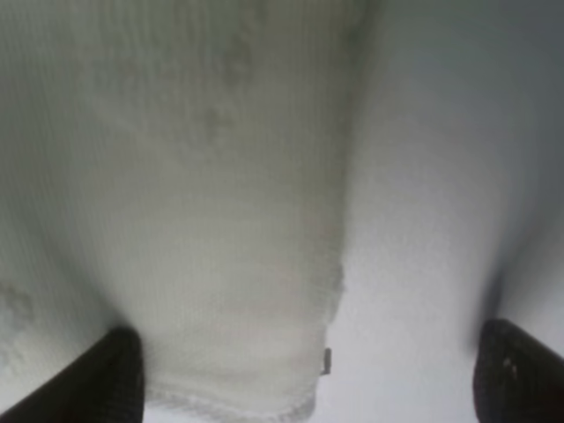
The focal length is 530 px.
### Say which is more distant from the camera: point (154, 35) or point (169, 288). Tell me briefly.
Point (169, 288) is deeper.

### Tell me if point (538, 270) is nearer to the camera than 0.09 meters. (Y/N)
N

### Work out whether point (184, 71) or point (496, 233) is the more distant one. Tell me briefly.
Point (496, 233) is more distant.

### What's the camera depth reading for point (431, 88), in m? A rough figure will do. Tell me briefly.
Point (431, 88) sits about 0.09 meters away.

